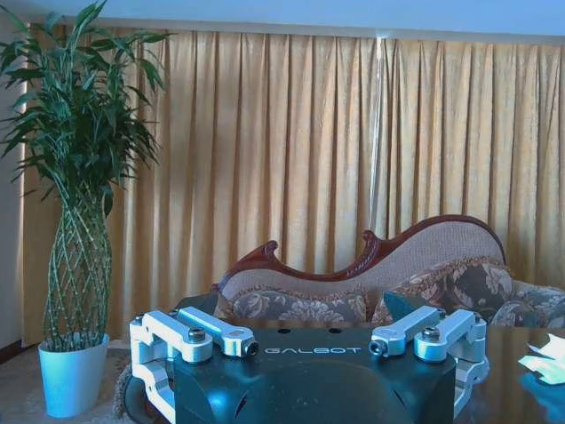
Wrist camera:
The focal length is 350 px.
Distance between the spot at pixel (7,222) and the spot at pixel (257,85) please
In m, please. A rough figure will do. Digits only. 2.0
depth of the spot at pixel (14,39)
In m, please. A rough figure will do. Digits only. 2.4
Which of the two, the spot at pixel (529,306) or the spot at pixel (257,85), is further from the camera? spot at pixel (257,85)
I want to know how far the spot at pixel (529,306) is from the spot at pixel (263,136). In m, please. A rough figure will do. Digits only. 1.9
